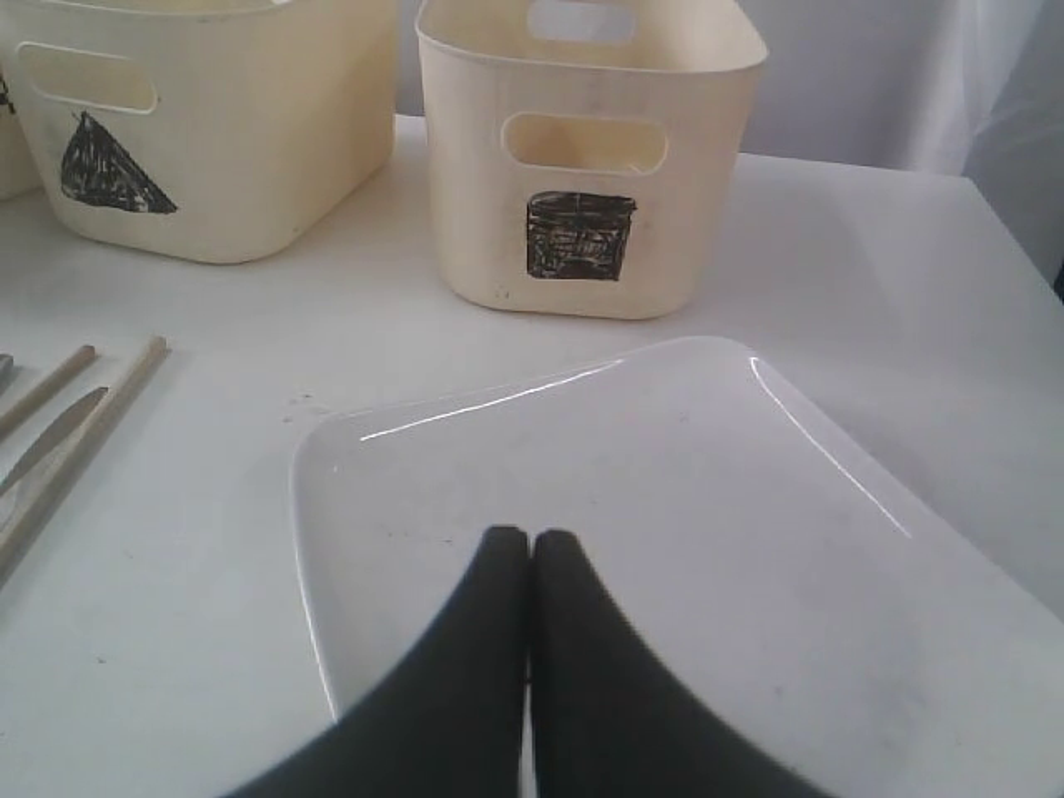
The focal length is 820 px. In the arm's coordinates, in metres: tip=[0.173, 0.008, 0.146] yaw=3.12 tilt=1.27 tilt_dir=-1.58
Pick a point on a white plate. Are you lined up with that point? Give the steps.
White plate: at (699, 501)
Going straight down, the gripper lands: below the image
Gap right in the image ~ 0.075 m
Gap up in the image ~ 0.170 m
Image right, in the arm's axes = (cos(yaw), sin(yaw)) = (cos(3.12), sin(3.12)) = (-1.000, 0.022)
Image up, in the arm's axes = (-sin(yaw), cos(yaw)) = (-0.022, -1.000)
Move = gap right * image right + gap up * image up = 0.075 * (-1.000, 0.022) + 0.170 * (-0.022, -1.000) = (-0.079, -0.168) m
New position = tip + move = (0.173, 0.008) + (-0.079, -0.168) = (0.094, -0.160) m
Distance to move = sqrt((-0.079)**2 + (-0.168)**2) = 0.186 m
Lined up (within 0.02 m)? 0.186 >= 0.02, so no
